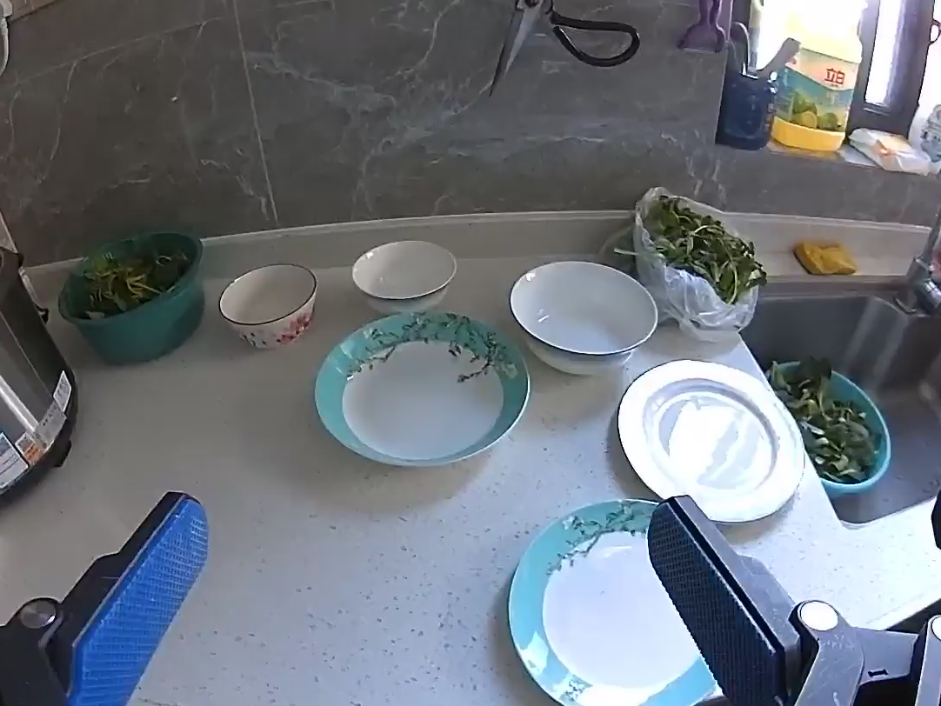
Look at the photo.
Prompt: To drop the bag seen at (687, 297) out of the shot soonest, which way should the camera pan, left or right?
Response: Left.

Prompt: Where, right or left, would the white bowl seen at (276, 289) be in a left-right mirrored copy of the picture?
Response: Right.

